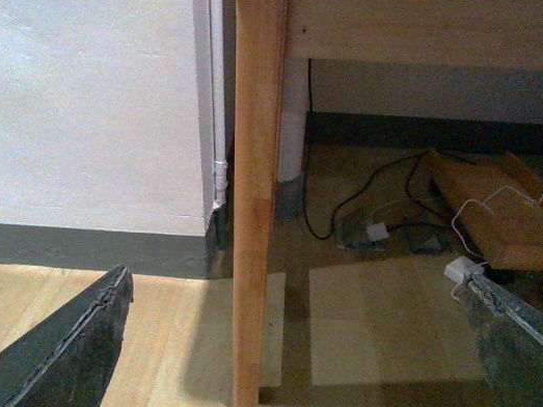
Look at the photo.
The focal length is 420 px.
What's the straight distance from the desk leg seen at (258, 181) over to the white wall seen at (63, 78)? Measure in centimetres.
45.1 cm
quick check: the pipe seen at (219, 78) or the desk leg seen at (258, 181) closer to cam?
the desk leg
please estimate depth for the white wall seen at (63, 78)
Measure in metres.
0.663 m
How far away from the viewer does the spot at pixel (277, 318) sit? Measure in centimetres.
80.1 cm
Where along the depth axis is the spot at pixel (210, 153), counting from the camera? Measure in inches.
30.7 in
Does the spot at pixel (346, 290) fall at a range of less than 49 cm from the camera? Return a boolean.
false
